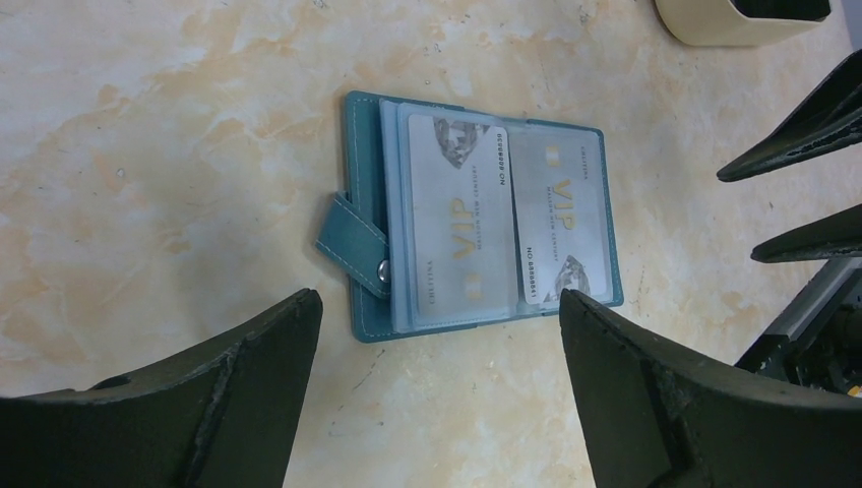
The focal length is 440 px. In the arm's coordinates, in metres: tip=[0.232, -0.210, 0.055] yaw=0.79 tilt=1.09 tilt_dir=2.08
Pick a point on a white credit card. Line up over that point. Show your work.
White credit card: pixel (558, 180)
Spot straight below the gripper: (401, 302)
Error right in the picture ≈ 0.089 m
Error up in the picture ≈ 0.065 m
Picture right, in the arm's axes = (cos(yaw), sin(yaw)) = (cos(0.79), sin(0.79)) = (0.704, 0.710)
Picture up, in the arm's axes = (-sin(yaw), cos(yaw)) = (-0.710, 0.704)
Move = error right × picture right + error up × picture up = 0.089 × (0.704, 0.710) + 0.065 × (-0.710, 0.704) = (0.017, 0.109) m
Goal = tip + move = (0.232, -0.210) + (0.017, 0.109) = (0.249, -0.101) m
Length of the move = √(0.017² + 0.109²) = 0.110 m
Already lined up (within 0.02 m)? 0.110 ≥ 0.02, so no
